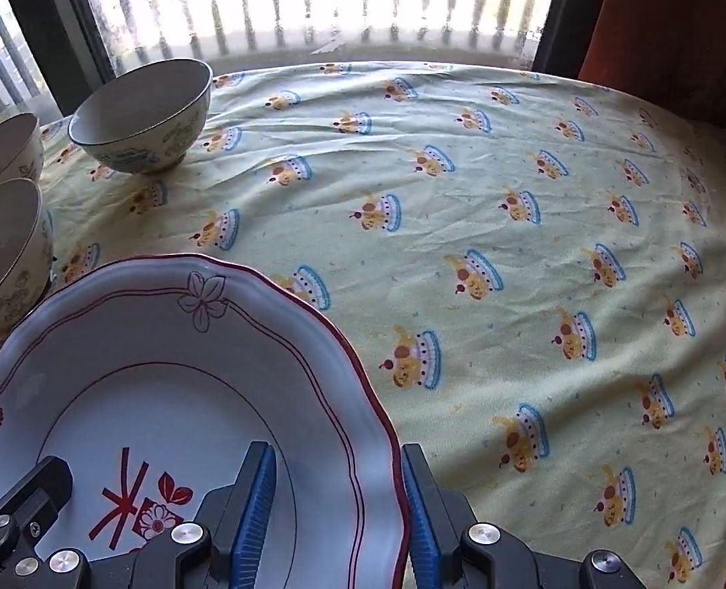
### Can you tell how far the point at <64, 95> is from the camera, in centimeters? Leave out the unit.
45.9

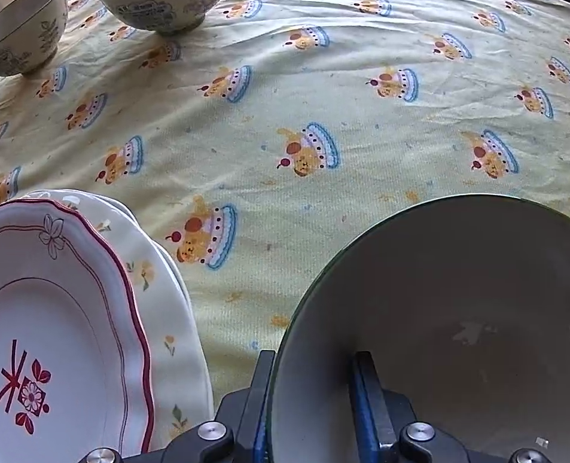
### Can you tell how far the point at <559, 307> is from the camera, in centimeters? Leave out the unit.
9.7

